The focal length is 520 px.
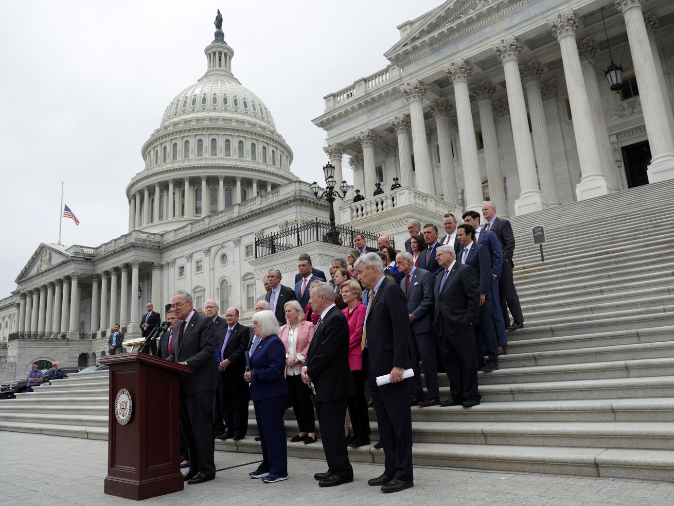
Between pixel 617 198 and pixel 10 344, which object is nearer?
pixel 617 198

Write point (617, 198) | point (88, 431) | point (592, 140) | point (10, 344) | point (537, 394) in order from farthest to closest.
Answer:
point (10, 344), point (592, 140), point (617, 198), point (88, 431), point (537, 394)

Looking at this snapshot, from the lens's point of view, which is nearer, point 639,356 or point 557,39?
point 639,356

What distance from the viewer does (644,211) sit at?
16.5 meters

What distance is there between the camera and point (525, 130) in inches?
1043

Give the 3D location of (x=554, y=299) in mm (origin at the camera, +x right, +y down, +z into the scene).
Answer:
(4734, 1017, 11289)

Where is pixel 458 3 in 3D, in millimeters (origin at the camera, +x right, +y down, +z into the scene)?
(6915, -14212, 29656)

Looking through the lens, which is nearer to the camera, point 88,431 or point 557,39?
point 88,431

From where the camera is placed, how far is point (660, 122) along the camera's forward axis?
2275cm

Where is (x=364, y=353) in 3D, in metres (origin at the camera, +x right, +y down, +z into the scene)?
(0.37, 1.39, 7.18)

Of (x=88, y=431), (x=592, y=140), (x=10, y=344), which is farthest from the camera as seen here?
(x=10, y=344)

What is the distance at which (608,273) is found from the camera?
1170cm

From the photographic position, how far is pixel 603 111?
98.1 ft

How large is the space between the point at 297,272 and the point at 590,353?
14.0 metres

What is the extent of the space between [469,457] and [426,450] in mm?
625

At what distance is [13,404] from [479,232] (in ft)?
57.7

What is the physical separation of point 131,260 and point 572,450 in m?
63.4

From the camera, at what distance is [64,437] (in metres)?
12.3

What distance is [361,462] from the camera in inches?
272

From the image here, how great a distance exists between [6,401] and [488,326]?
18686mm

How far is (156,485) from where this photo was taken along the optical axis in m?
5.88

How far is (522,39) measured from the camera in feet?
91.5

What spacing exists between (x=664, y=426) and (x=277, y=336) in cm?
454
